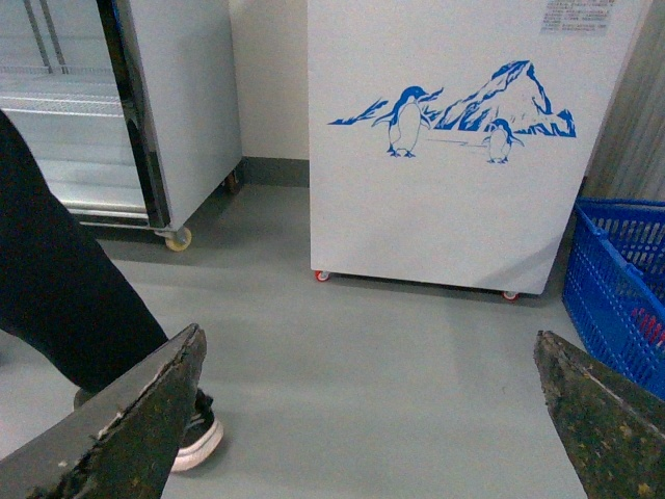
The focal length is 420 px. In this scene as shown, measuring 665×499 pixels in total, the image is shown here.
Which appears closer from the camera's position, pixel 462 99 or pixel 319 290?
pixel 462 99

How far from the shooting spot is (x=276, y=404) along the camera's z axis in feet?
2.443

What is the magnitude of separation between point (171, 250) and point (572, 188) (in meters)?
0.948

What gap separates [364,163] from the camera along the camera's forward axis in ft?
2.681

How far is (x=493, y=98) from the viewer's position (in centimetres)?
71.4

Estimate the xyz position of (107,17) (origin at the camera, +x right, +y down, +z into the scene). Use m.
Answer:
(-0.410, -0.434, 0.749)

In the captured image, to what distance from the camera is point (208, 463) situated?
26.22 inches

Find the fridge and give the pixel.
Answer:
(447, 208)

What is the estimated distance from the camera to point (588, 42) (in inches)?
25.60

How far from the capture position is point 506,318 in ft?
2.965

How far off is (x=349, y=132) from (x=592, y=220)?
56.0cm

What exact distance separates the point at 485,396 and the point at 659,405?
0.748 m

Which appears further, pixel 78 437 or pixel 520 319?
pixel 520 319

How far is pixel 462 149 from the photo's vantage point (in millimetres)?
769

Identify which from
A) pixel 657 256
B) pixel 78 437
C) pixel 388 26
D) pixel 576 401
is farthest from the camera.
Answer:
pixel 657 256

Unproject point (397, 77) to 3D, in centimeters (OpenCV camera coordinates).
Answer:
(11.4, -31.1, 72.3)

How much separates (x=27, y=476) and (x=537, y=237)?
919 millimetres

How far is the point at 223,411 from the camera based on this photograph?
733 millimetres
